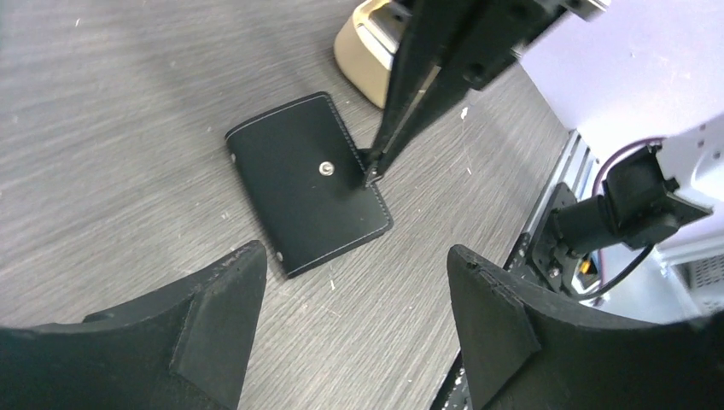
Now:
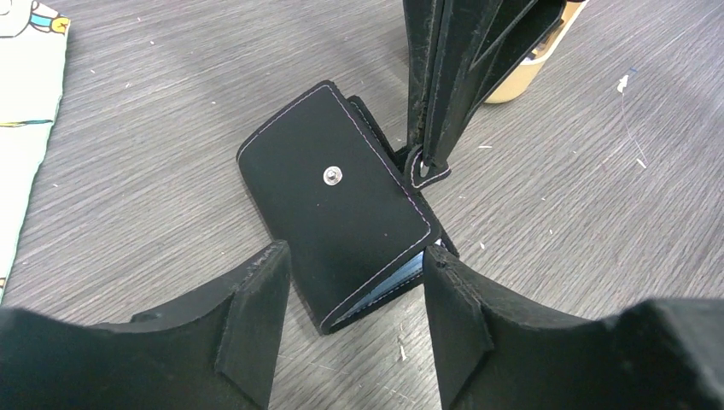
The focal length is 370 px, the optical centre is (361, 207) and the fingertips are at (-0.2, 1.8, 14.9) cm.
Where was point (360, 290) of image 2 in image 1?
[329, 254]
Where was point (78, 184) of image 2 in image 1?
[41, 121]
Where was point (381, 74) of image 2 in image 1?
[312, 69]
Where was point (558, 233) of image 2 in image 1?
[423, 212]
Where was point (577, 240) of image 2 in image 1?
[433, 217]
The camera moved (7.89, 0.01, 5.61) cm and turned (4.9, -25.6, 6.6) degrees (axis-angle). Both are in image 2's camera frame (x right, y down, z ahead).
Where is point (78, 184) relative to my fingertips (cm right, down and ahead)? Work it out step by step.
Match in image 1: (41, 121)
Lens distortion: small
Without the rotation = (41, 121) rotated by (-4.9, 25.6, -6.6) degrees = (258, 190)
Disparity in x = 258 - 78 = 180 px
Pixels from centre = 258 - 361 = -103 px
Depth = (focal length · move right - pixels from centre · move ahead) / disparity = (370 · 7.89 - (-103) · 5.61) / 180 = (2919.3 - (-577.83)) / 180 = 3497.13 / 180 = 19.4 cm
Right of the camera ≈ -15.1 cm
Down from the camera ≈ -1.2 cm
Offset = (right, down, depth) - fingertips = (-15.1, -1.2, 19.4) - (-0.2, 1.8, 14.9) = (-14.9, -3.0, 4.5) cm
Between the fingers? no
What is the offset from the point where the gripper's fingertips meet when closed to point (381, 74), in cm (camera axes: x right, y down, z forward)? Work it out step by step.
Match in image 1: (312, 69)
Lens distortion: small
Without the rotation = (312, 69) rotated by (-4.9, 25.6, -6.6) degrees = (466, 97)
Disparity in x = 466 - 381 = 85 px
Pixels from centre = 466 - 361 = 105 px
Depth = (focal length · move right - pixels from centre · move ahead) / disparity = (370 · 7.89 - 105 · 5.61) / 85 = (2919.3 - 589.05) / 85 = 2330.25 / 85 = 27.4 cm
Right of the camera = (x - centre x) · depth / focal length = (381 - 361) · 27.4 / 370 = 1.5 cm
Down from the camera = (y - centre y) · depth / focal length = (74 - 207) · 27.4 / 370 = -9.8 cm
Offset = (right, down, depth) - fingertips = (1.5, -9.8, 27.4) - (-0.2, 1.8, 14.9) = (1.7, -11.6, 12.5) cm
Between the fingers? no
